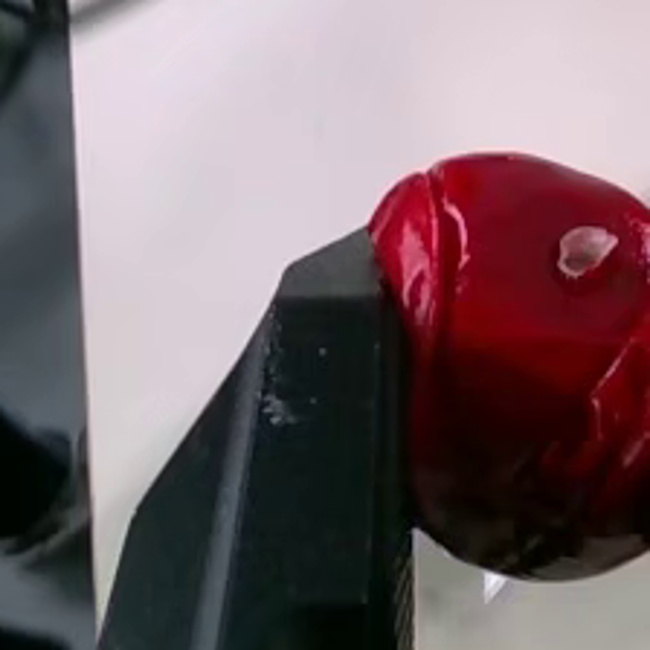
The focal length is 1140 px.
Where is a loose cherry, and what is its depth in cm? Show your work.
Location: (538, 352)
Endpoints: (519, 156), (588, 574)
Span in pixels = √((588 - 519)² + (574 - 156)²) = 424 px
Physical span ≈ 2.9 cm
Depth = focal length × physical span / span in pixels = 1140 × 2.9 / 424 = 7.8 cm
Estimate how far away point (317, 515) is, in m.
0.060
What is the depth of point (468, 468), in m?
0.074
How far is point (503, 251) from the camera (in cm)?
7.7
